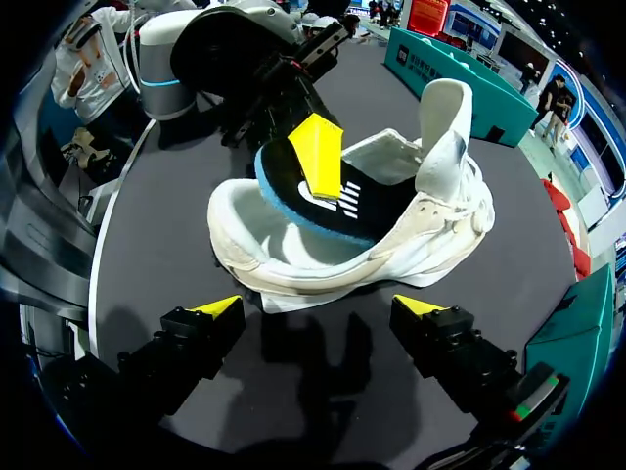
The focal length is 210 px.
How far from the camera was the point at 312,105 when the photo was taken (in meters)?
0.095

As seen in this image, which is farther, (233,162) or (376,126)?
(376,126)

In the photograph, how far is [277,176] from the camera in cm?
8.8

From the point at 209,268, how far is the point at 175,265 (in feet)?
0.156

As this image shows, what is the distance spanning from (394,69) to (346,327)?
61.7cm

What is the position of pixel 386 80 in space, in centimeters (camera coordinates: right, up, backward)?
(17.3, 35.9, -40.6)

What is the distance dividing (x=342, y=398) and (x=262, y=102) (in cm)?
25.2

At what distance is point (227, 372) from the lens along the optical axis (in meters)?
0.145

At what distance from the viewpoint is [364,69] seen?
0.435 m

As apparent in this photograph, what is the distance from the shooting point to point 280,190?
0.085 meters

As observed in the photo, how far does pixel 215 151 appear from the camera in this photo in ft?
0.882

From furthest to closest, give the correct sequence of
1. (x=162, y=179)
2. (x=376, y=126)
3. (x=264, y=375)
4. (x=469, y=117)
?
(x=376, y=126) → (x=162, y=179) → (x=264, y=375) → (x=469, y=117)

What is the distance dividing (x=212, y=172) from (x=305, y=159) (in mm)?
210

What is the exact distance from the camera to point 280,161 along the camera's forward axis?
0.093 metres

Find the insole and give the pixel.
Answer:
[367,200]

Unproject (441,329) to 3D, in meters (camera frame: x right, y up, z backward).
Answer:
(0.047, -0.039, -0.060)

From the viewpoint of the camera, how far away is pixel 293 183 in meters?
0.092

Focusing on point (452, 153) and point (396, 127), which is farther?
point (396, 127)

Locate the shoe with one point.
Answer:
[431, 240]
